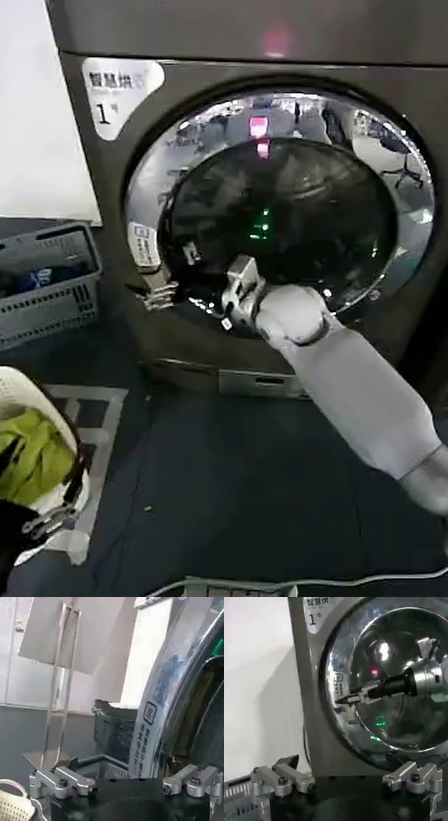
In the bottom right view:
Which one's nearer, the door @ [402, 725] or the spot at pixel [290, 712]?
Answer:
the door @ [402, 725]
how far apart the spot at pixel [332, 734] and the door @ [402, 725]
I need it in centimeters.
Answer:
25.0 centimeters
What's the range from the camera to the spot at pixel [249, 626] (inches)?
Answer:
48.0 inches
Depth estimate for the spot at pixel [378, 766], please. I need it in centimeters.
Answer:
60.2 centimeters
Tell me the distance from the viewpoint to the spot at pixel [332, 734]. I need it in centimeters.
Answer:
59.9 centimeters
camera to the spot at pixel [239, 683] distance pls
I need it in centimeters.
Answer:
118.9 centimeters
